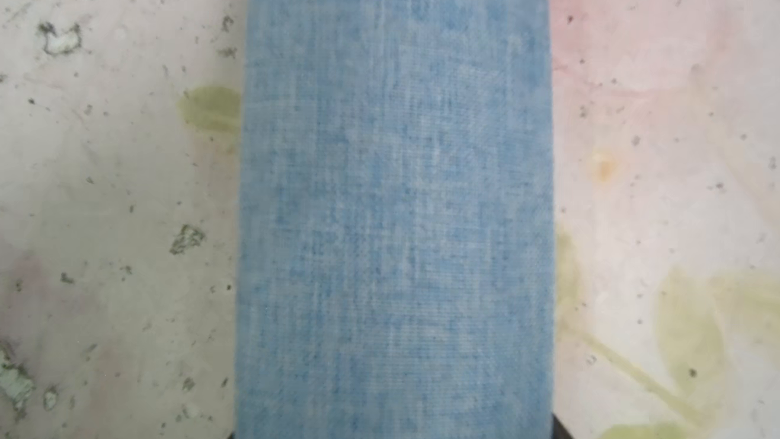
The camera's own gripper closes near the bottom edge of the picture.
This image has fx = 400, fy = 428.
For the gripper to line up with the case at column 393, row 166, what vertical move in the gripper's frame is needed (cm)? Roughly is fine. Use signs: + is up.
6
